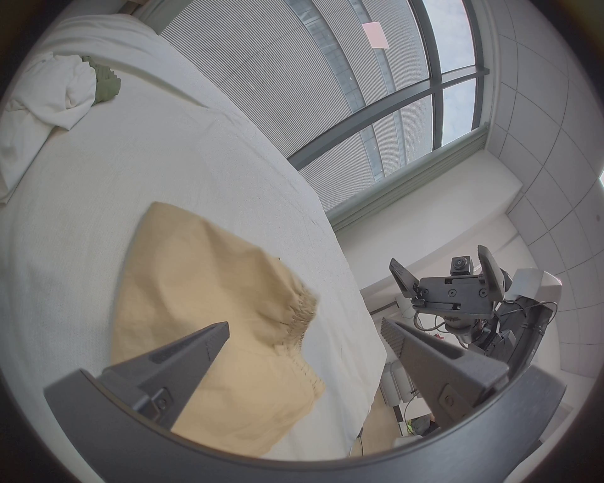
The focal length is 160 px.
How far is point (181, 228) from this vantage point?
5.60 inches

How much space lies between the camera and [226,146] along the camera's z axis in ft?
1.267

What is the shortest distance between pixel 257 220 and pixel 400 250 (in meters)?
1.800

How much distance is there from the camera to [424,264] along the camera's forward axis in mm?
1799

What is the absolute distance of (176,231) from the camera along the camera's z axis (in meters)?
0.136

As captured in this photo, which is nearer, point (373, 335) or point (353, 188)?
point (373, 335)

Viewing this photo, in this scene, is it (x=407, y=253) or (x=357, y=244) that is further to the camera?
(x=357, y=244)

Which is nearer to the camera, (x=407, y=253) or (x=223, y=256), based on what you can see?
(x=223, y=256)

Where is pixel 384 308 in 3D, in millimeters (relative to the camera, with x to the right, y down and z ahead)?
(1146, 911, 2013)

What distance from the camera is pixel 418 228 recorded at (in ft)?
5.329

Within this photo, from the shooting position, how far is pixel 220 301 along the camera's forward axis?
0.156 meters

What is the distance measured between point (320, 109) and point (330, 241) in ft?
3.343

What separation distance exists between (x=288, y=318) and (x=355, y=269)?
1793mm

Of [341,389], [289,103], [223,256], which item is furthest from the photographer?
[289,103]

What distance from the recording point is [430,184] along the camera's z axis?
1.657m

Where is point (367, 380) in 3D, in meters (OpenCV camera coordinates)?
(0.210, 0.442, 0.397)

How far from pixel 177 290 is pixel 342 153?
1.509 metres

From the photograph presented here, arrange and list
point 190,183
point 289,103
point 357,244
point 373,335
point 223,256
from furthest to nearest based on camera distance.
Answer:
point 357,244 > point 289,103 > point 373,335 > point 190,183 > point 223,256

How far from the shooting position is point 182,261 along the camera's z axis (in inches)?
5.10

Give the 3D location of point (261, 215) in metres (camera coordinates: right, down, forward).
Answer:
(-0.095, -0.063, 0.380)

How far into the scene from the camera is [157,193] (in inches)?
6.41

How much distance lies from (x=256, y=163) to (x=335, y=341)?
1.980ft

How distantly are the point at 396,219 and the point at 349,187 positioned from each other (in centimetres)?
72.0
